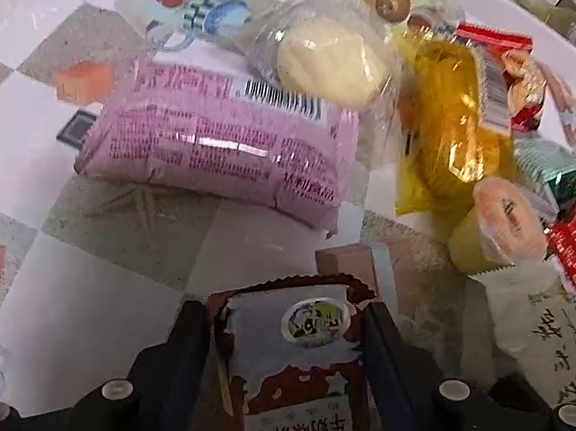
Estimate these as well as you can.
Question: With the brown biscuit packet @ 303,405 as the goal, is the required motion of the yellow packet @ 452,122 to the left or to the right in the image?
Answer: Left

Question: Does the pink packet @ 216,142 have a width larger than 0.9 inches? True or false?
Answer: True

Question: The round orange jelly cup @ 506,209 is fixed in place; which horizontal direction should the brown biscuit packet @ 303,405 be shifted to reach it?
Answer: Right

